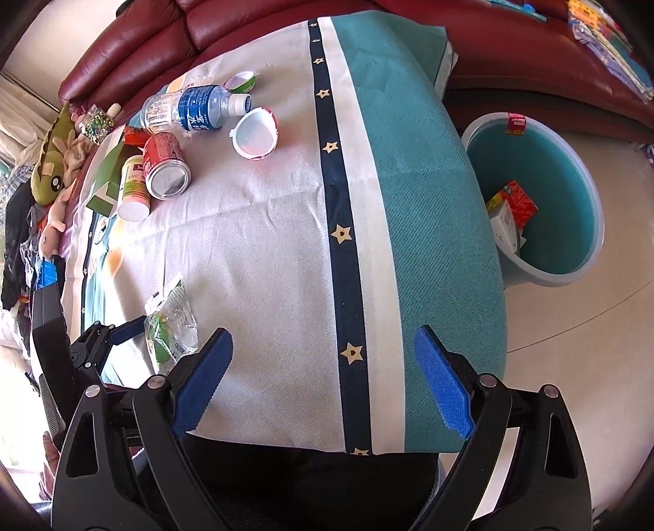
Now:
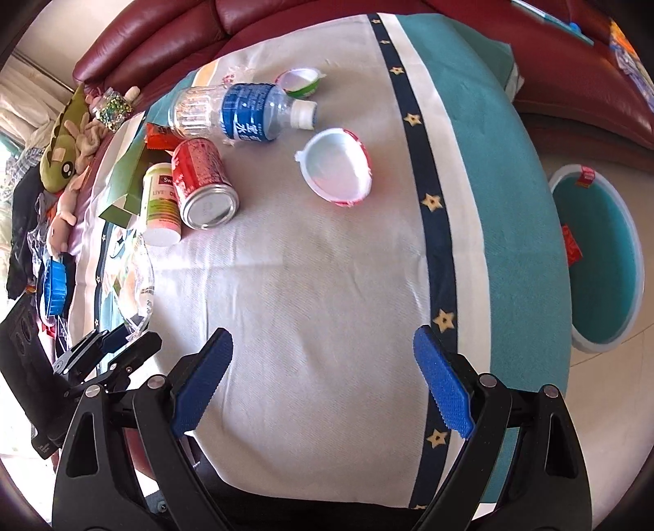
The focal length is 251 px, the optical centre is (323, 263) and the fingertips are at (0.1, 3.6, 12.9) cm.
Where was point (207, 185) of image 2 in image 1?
[165, 160]
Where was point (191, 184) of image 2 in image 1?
[154, 162]
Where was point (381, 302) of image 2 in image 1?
[288, 226]
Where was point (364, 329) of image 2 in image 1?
[275, 250]
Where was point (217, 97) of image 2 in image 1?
[175, 99]
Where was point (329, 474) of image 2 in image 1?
[258, 403]
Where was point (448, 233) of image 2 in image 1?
[342, 166]
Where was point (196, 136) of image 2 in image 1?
[161, 131]
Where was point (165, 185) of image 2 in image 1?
[138, 171]
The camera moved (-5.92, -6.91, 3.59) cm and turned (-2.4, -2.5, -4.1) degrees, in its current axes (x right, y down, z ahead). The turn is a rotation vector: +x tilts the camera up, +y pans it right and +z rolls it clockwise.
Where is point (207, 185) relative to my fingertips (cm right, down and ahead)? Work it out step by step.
Same point in image 1: (165, 160)
Lens distortion: too large to triangulate
Estimated depth: about 18.7 cm
Right of the camera: about -9.7 cm
Down from the camera: about -6.5 cm
From the fingertips = (right, down, depth) - fingertips = (-9.7, -6.5, 18.7) - (0.1, 3.6, 12.9) = (-9.8, -10.1, 5.8) cm
Between the fingers? no
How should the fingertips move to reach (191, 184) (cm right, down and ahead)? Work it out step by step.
Same point in image 1: (154, 162)
Lens distortion: too large to triangulate
Estimated depth: about 18.6 cm
Right of the camera: about -11.3 cm
Down from the camera: about -6.7 cm
From the fingertips = (right, down, depth) - fingertips = (-11.3, -6.7, 18.6) - (0.1, 3.6, 12.9) = (-11.4, -10.3, 5.7) cm
Between the fingers? no
